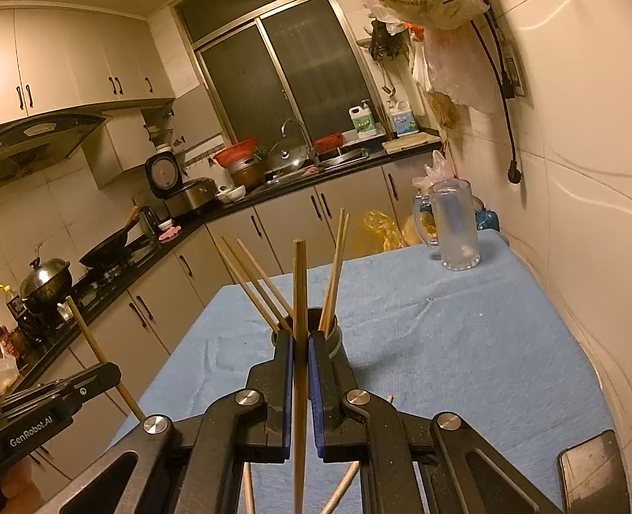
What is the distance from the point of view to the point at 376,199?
150.8cm

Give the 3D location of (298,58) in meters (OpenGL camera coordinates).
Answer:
(-0.102, 1.412, -1.761)

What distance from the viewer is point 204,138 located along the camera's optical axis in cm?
200.6

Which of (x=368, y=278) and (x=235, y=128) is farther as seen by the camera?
(x=235, y=128)

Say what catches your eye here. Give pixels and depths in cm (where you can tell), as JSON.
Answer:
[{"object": "cup", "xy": [333, 339]}, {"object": "upright chopstick", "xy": [300, 314], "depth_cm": 12.0}]

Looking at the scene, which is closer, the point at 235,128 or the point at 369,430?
the point at 369,430

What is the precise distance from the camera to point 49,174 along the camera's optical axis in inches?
44.35

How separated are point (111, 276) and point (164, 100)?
1.422 m

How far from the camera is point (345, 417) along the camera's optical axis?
76 mm

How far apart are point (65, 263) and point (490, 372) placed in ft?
4.903

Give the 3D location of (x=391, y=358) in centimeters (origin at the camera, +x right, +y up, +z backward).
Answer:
(10.6, -13.8, -38.2)

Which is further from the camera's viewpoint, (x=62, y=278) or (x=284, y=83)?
(x=284, y=83)

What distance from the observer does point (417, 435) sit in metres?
0.067

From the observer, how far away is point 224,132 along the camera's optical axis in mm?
1985

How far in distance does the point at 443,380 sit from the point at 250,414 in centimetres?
31.8

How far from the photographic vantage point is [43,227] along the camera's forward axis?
3.505 feet

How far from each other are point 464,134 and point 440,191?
2.143 ft

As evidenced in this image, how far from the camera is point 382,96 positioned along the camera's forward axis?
1676 millimetres
